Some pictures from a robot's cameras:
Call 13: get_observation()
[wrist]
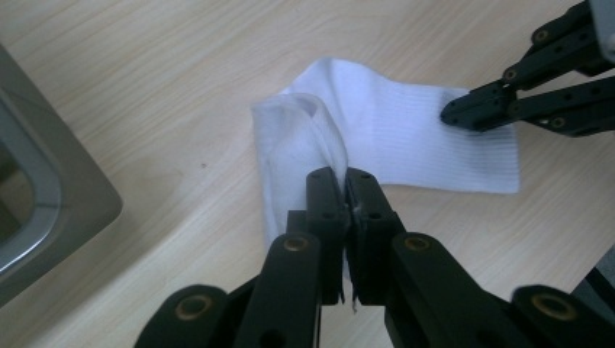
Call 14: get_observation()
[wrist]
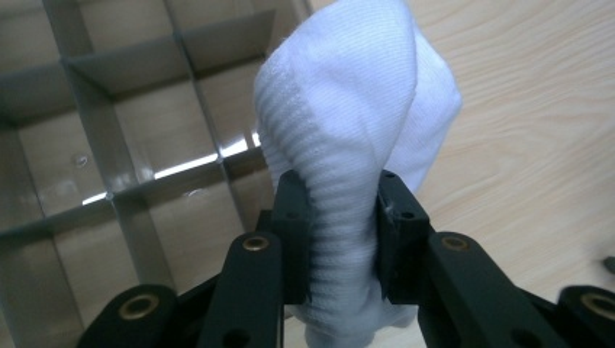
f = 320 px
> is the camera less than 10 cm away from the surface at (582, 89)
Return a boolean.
false
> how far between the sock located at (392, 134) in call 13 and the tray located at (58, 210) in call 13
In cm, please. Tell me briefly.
The distance is about 18.3 cm.
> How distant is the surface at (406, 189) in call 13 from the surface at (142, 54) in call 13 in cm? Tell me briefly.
That's roughly 19.9 cm.
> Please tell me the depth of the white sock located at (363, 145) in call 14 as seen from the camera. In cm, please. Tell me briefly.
8.5 cm or so.
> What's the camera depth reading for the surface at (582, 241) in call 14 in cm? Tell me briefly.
Estimated at 26.8 cm.
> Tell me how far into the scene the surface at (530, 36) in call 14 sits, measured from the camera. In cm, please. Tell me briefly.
27.5 cm, roughly.
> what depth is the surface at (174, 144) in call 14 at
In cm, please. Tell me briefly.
Around 21.6 cm.
